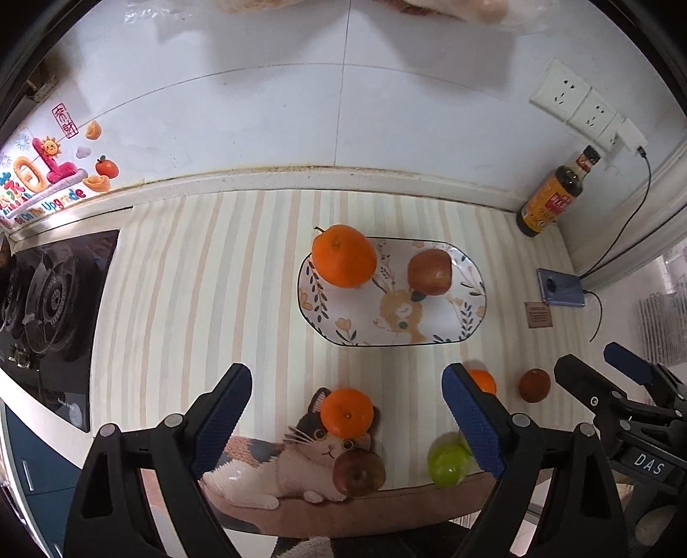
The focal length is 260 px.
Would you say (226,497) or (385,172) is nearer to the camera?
(226,497)

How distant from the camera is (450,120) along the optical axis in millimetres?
304

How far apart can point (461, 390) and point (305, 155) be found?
404mm

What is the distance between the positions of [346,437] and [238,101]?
0.455m

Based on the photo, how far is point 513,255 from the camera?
43.6cm

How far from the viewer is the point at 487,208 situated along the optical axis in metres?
0.470

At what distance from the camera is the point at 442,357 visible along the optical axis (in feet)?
1.173

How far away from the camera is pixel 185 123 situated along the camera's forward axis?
279 mm

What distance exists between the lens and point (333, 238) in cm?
31.6

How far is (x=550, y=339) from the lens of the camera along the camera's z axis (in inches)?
15.05

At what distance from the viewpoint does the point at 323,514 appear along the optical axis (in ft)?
0.867

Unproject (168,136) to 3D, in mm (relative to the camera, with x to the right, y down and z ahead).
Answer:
(-281, -246, 292)

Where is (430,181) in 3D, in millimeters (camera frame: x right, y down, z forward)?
(149, -195, 422)

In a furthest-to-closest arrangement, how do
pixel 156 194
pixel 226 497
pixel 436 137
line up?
1. pixel 156 194
2. pixel 436 137
3. pixel 226 497

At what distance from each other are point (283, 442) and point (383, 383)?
157 millimetres

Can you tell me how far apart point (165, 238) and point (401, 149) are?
431 millimetres

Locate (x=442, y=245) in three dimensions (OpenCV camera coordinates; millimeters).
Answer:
(151, -73, 392)

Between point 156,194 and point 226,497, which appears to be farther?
point 156,194

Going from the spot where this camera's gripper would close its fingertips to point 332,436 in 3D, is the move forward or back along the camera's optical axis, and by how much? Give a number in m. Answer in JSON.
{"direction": "forward", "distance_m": 0.178}

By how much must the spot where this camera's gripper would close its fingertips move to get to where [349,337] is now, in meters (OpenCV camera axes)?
(0.004, 0.025, 0.208)

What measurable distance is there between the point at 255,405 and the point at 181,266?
0.250 m

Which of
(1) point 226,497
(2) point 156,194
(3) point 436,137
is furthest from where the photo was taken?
(2) point 156,194

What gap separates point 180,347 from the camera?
1.073 ft

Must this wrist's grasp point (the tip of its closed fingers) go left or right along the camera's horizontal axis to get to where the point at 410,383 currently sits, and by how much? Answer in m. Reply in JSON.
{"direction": "right", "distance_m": 0.089}

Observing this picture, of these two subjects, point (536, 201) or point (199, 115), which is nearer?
point (199, 115)

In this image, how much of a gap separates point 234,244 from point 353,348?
0.247 meters

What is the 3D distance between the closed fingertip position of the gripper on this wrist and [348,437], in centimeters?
20.3
